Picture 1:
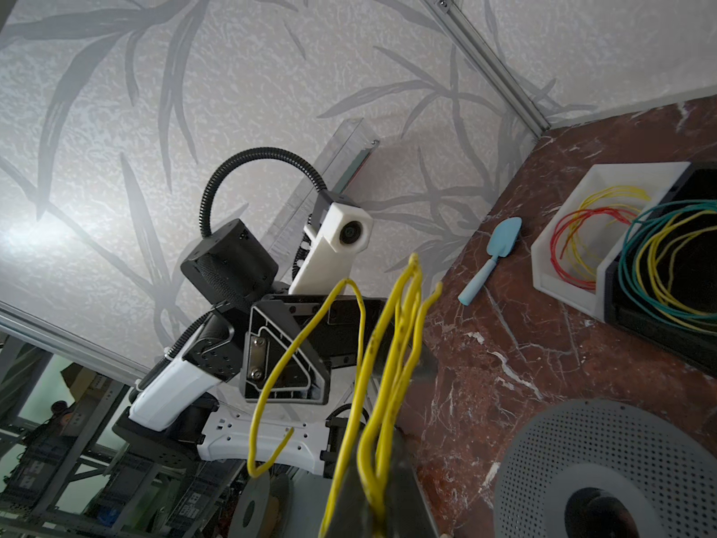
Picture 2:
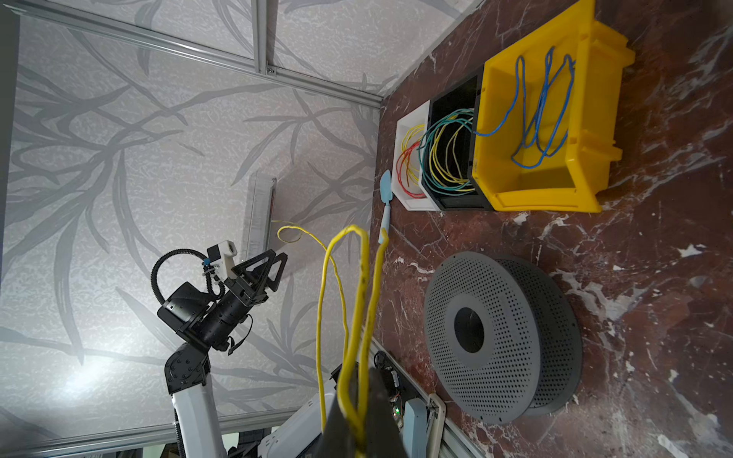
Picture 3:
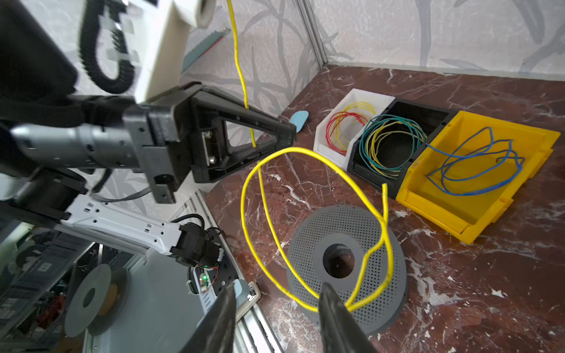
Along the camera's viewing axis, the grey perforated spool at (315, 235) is 39.1 centimeters out.
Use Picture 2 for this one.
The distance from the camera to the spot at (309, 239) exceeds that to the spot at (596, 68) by 63.9 centimeters.
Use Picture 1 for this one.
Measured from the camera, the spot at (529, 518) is 28.1 centimeters away.
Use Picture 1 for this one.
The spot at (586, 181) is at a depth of 42.3 centimeters.
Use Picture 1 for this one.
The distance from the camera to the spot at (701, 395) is 27.1 centimeters.
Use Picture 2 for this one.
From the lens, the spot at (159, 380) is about 75.2 centimeters away.
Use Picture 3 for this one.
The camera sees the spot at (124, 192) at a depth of 67.1 centimeters.
